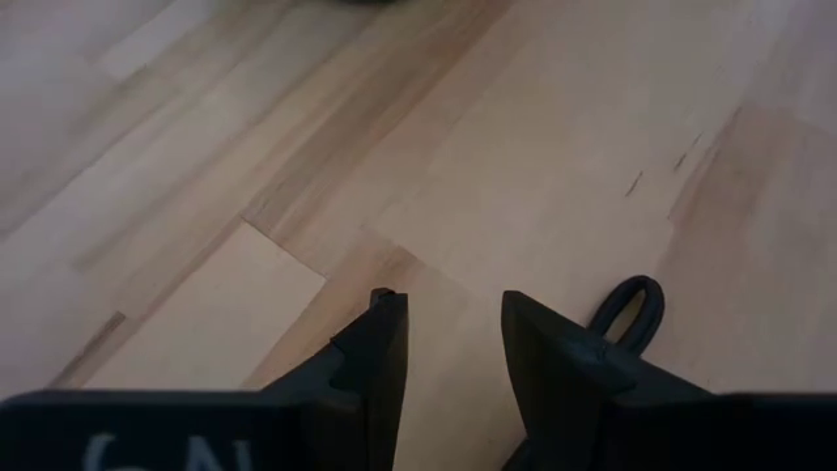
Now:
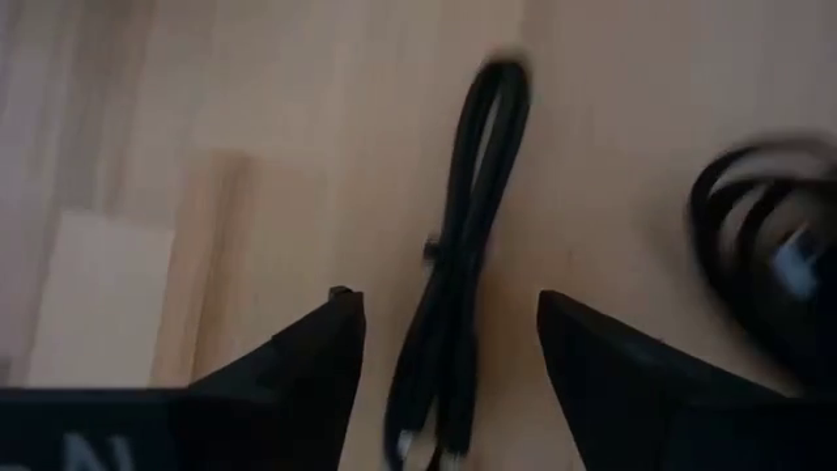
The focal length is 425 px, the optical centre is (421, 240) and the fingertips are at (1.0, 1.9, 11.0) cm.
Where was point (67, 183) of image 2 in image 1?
[261, 205]
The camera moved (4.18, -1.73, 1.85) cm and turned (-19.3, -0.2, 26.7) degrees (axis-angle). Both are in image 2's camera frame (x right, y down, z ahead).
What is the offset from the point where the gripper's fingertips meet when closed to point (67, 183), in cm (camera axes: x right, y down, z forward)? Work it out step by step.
Same point in image 1: (261, 205)
Lens distortion: small
Without the rotation = (261, 205) rotated by (19.3, 0.2, -26.7) degrees = (221, 140)
Shift in x = 221 − 67 = 154 px
Pixels from centre = 221 − 421 = -200 px
Depth = (focal length × move right − pixels from centre × move ahead) / shift = (425 × 4.18 − (-200) × 1.85) / 154 = (1776.5 − (-370)) / 154 = 2146.5 / 154 = 13.9 cm
Right of the camera ≈ -11.8 cm
Down from the camera ≈ -1.9 cm
From the fingertips = (right, down, depth) − fingertips = (-11.8, -1.9, 13.9) − (1.0, 1.9, 11.0) = (-12.8, -3.8, 2.9) cm
Is that point where the fingertips would close? no
